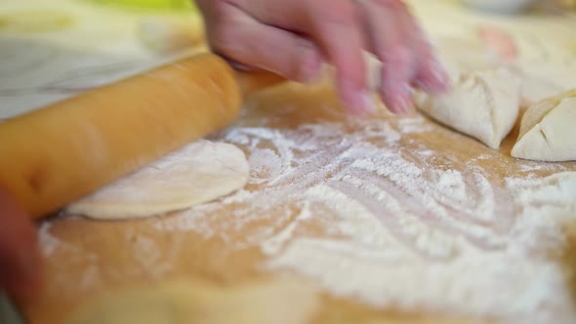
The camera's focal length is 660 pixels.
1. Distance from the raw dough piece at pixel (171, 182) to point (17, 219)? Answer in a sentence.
The actual distance between point (17, 219) and the raw dough piece at pixel (171, 182) is close to 9.7 cm.
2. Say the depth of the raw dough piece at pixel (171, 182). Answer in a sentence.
Seen from the camera, the raw dough piece at pixel (171, 182) lies at a depth of 37.1 cm.
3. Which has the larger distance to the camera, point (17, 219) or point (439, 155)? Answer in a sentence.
Of point (17, 219) and point (439, 155), the one sitting further away is point (439, 155).
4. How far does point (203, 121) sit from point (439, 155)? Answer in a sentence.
The segment joining point (439, 155) and point (203, 121) has a length of 15.1 cm.
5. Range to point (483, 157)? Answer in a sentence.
Looking through the camera, point (483, 157) is about 41.7 cm away.
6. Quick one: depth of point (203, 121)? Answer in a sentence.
The depth of point (203, 121) is 40.7 cm.
